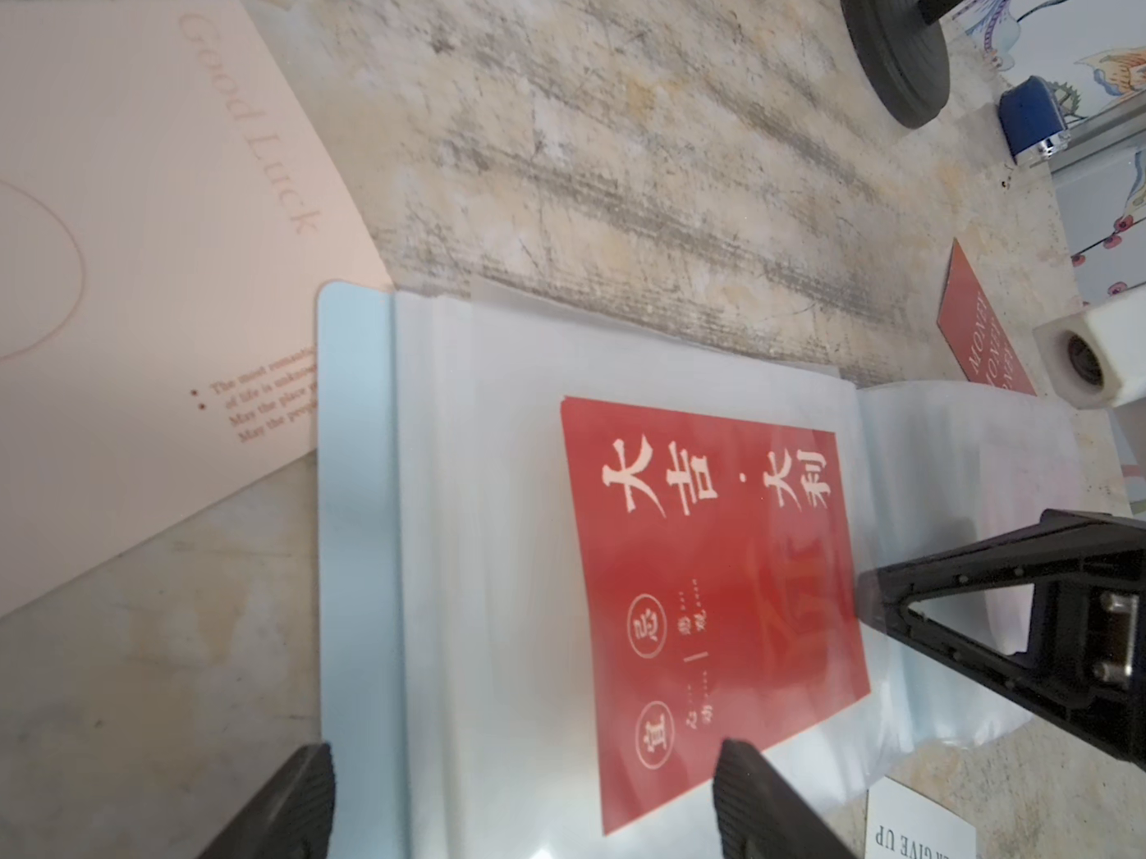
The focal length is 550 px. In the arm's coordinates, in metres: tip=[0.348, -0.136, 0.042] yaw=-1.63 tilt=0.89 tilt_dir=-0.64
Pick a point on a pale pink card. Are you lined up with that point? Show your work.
Pale pink card: at (57, 222)
Going straight down, the gripper lands at: (458, 746)
Gap right in the picture ≈ -0.080 m
Gap up in the picture ≈ 0.090 m
Picture right, in the arm's axes = (cos(yaw), sin(yaw)) = (cos(-1.63), sin(-1.63)) = (-0.059, -0.998)
Picture up, in the arm's axes = (-sin(yaw), cos(yaw)) = (0.998, -0.059)
Move = gap right · picture right + gap up · picture up = -0.080 · (-0.059, -0.998) + 0.090 · (0.998, -0.059) = (0.095, 0.075) m
New position = tip + move = (0.348, -0.136) + (0.095, 0.075) = (0.443, -0.061) m
Distance to move = √(0.095² + 0.075²) = 0.121 m
Lined up (within 0.02 m)? 0.121 ≥ 0.02, so no
